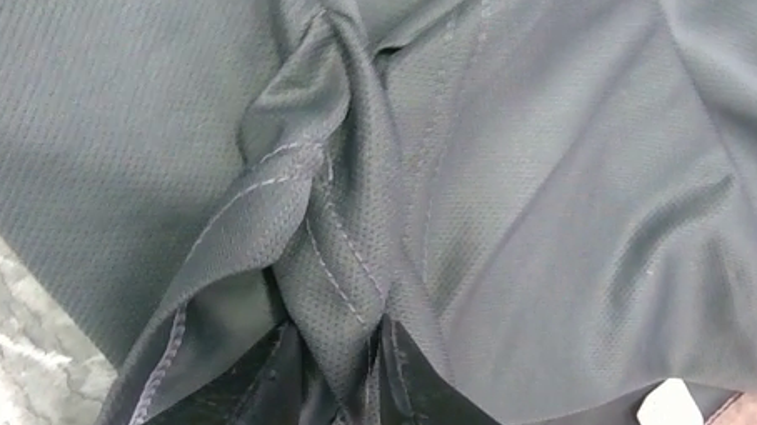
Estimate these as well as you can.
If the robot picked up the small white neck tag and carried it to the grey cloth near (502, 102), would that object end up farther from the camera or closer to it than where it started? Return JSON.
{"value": "closer"}
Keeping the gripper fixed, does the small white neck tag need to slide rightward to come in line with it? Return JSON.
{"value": false}
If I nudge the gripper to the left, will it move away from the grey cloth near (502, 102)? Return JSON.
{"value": true}
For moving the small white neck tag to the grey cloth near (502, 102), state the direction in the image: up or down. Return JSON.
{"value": "up"}
